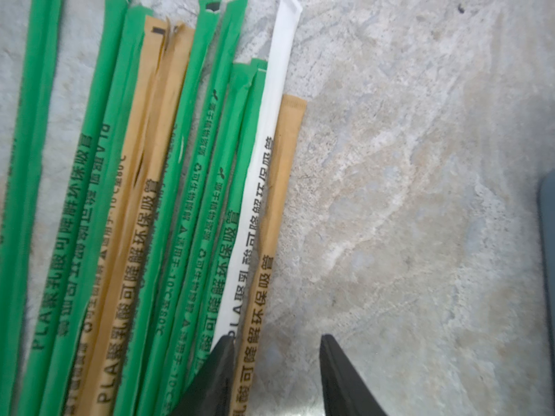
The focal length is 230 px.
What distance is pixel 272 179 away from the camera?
0.384 ft

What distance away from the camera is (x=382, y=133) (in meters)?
0.13

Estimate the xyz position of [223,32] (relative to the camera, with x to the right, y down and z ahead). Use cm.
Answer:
(-2.9, -8.8, 12.7)

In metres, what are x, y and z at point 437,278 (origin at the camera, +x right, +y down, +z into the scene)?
(0.082, 0.034, 0.119)

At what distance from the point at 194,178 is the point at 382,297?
106mm

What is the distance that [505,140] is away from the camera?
0.439 feet

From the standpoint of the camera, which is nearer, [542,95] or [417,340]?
[417,340]

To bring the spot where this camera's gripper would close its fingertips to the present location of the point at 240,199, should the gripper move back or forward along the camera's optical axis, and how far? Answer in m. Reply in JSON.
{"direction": "forward", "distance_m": 0.018}

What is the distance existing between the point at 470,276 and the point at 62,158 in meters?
0.21

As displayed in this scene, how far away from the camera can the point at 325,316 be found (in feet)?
0.37

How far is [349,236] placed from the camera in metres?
0.12

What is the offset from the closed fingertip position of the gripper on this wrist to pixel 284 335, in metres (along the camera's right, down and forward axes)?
(0.003, 0.005, 0.014)

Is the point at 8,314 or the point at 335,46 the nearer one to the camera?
the point at 8,314

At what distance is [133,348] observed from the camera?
0.10 m

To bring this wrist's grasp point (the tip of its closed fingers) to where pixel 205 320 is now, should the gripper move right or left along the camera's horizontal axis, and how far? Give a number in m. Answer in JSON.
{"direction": "left", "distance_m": 0.032}

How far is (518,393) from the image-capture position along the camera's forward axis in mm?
112

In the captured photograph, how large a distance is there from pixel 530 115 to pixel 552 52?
0.152 ft

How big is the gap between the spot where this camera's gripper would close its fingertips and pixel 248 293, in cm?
2.5

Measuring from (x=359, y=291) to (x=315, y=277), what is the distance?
0.074 ft

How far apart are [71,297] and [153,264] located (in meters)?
0.04

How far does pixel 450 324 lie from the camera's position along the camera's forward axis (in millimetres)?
115

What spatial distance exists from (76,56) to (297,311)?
16.6cm

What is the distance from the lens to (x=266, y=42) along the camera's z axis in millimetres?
132

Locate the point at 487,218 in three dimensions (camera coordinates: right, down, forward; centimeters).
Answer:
(11.4, 0.6, 12.5)

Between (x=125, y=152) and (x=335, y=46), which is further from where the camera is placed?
(x=335, y=46)
